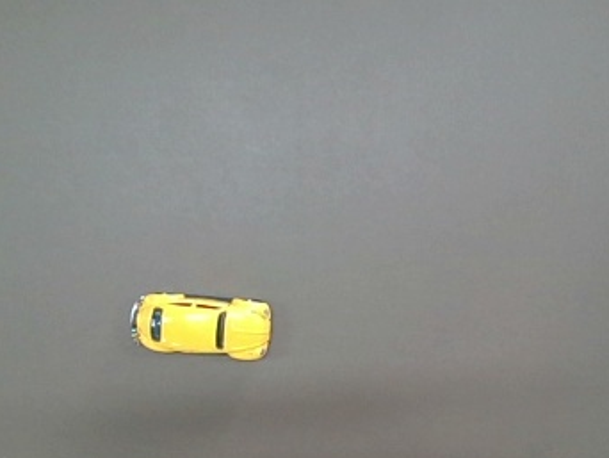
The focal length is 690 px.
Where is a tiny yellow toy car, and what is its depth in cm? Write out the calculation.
Location: (170, 321)
Edges: (130, 320), (270, 331)
Size in pixels = sqrt((270 - 130)**2 + (331 - 320)**2) = 140 px
True size ~ 11.0 cm
Distance = focal length * true size / size in pixels = 690 * 11.0 / 140 = 54.2 cm
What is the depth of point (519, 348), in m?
0.576
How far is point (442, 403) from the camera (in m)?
0.577
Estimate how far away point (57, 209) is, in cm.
54.9
